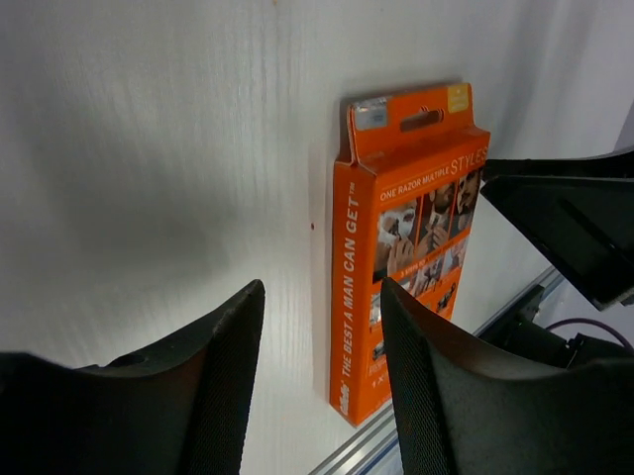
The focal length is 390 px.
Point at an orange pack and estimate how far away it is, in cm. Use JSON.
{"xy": [408, 172], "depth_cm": 17.5}
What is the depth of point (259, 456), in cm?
22.8
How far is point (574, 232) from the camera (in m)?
0.190
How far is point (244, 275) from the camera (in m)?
0.165
